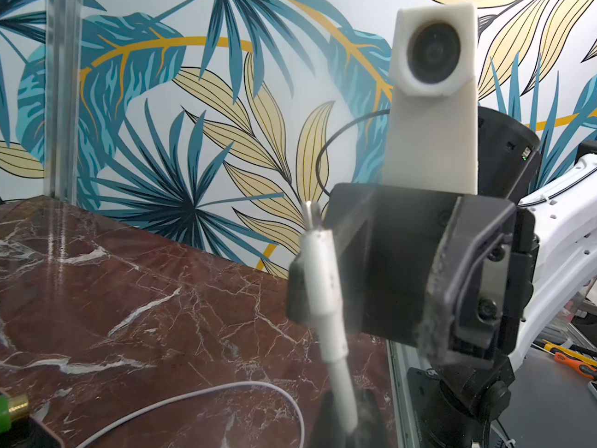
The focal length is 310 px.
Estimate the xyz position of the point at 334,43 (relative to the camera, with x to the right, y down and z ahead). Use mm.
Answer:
(71, -309, 564)

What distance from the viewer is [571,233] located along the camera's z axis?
0.882 ft

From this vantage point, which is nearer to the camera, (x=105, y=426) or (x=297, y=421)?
(x=105, y=426)

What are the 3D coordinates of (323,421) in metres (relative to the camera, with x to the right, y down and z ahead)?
(0.007, 0.046, 0.077)

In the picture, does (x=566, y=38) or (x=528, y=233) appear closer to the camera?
(x=528, y=233)

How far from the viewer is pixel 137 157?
0.706 metres

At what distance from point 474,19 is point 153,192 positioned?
2.350ft

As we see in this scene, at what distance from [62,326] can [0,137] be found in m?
0.392

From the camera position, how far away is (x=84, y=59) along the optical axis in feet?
2.187

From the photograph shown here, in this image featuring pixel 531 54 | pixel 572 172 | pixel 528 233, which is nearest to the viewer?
pixel 528 233

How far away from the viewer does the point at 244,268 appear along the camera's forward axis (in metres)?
0.644

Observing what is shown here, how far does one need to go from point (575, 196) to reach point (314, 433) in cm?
33.4

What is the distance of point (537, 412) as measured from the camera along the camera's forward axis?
1.480 feet

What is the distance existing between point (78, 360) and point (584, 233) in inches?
22.31

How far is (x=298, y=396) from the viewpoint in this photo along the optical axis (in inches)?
15.85

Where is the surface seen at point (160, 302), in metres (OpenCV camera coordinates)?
(-0.198, 0.110, 0.499)

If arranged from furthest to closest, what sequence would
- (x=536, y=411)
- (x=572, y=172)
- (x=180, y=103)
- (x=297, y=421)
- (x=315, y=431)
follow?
(x=180, y=103) > (x=536, y=411) > (x=297, y=421) > (x=572, y=172) > (x=315, y=431)

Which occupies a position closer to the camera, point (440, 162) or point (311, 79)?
point (440, 162)

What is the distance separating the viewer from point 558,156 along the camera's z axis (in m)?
0.532

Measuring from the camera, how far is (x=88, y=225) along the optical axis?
0.635 metres

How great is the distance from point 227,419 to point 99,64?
0.649 m

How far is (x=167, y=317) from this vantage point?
47.6 centimetres

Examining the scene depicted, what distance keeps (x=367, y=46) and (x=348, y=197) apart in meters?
0.523
